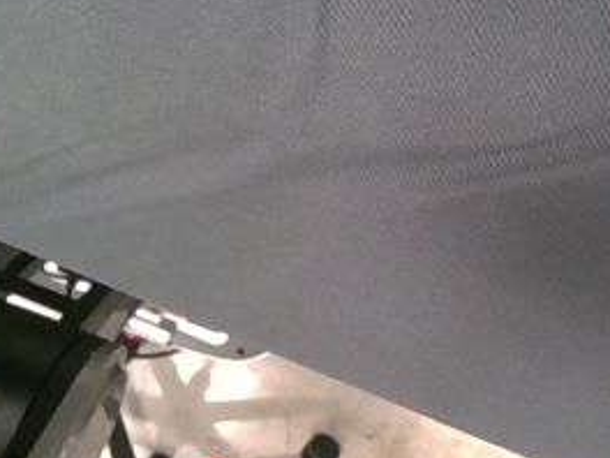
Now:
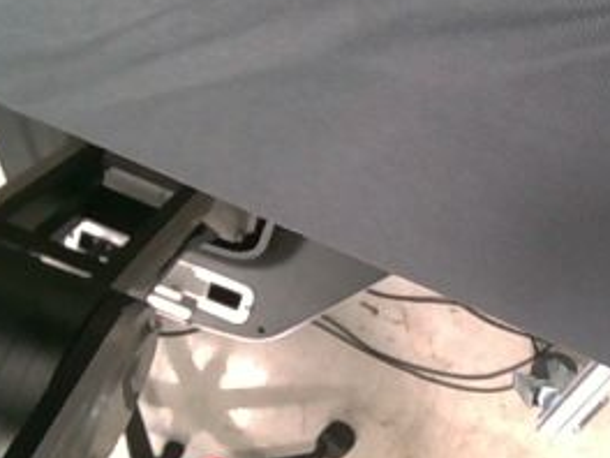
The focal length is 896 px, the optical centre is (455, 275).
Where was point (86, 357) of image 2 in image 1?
[55, 400]
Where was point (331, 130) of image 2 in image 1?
[254, 248]
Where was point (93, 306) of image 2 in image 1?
[61, 350]
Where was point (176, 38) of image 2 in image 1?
[101, 163]
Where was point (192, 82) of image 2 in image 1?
[119, 202]
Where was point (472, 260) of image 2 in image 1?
[396, 365]
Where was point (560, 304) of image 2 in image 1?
[482, 405]
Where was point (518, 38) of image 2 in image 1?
[427, 171]
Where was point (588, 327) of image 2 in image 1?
[510, 426]
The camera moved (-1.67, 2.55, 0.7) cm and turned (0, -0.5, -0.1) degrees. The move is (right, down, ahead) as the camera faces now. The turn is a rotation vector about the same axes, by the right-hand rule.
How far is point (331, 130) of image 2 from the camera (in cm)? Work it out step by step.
Match in image 1: (254, 248)
Lens distortion: small
Corrected for the turn = (254, 248) rotated by (0, 0.5, 0.1) degrees = (262, 248)
Disparity in y = 248 − 130 = 118 px
Pixels from centre = 248 − 275 = -27 px
Depth = (focal length × move down − pixels from centre × move ahead) / disparity = (896 × 2.55 − (-27) × 0.7) / 118 = (2284.8 − (-18.9)) / 118 = 2303.7 / 118 = 19.5 cm
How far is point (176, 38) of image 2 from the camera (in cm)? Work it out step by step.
Match in image 1: (101, 163)
Lens distortion: small
Corrected for the turn = (101, 163) rotated by (0, 0.5, 0.1) degrees = (110, 163)
Disparity in y = 163 − 38 = 125 px
Pixels from centre = 163 − 275 = -112 px
Depth = (focal length × move down − pixels from centre × move ahead) / disparity = (896 × 2.55 − (-112) × 0.7) / 125 = (2284.8 − (-78.4)) / 125 = 2363.2 / 125 = 18.9 cm
